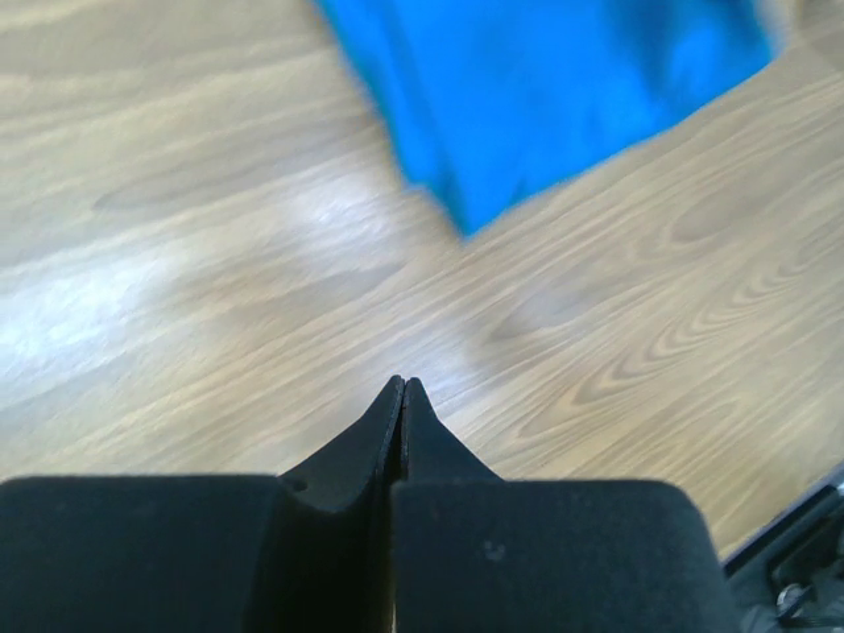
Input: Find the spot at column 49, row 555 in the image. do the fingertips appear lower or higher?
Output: Higher.
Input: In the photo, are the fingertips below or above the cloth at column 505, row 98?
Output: Below.
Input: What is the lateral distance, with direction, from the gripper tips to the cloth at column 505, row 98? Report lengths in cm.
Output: Right 5.4 cm.
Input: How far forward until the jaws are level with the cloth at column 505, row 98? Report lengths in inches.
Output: 8.5 in.
